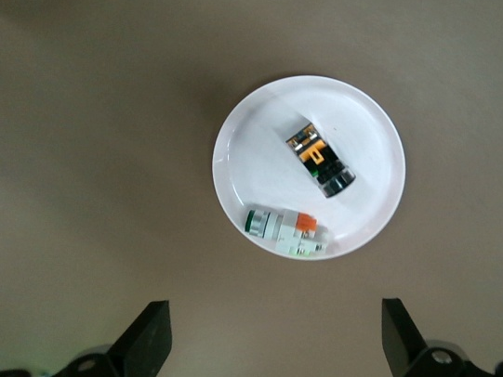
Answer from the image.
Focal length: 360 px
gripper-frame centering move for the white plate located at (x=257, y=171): left 3 cm and up 4 cm
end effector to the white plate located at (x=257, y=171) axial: 20 cm
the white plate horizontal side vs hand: left
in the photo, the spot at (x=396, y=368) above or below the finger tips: below
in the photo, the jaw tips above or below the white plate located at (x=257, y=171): below
